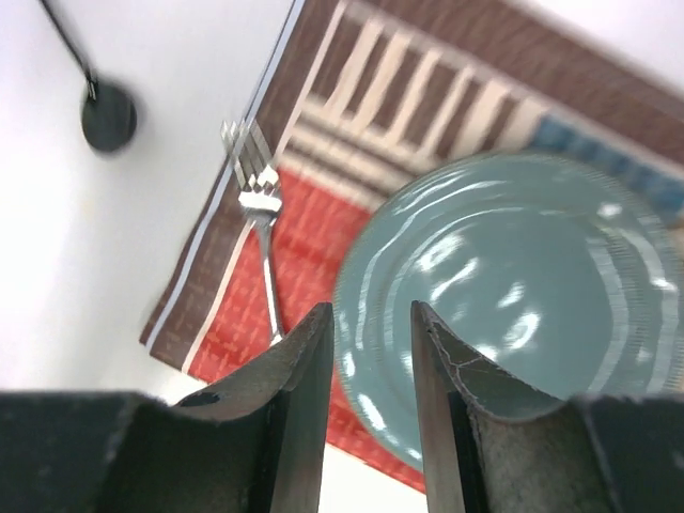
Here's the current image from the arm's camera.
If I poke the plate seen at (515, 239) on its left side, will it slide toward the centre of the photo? no
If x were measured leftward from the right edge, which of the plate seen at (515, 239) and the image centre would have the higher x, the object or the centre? the centre
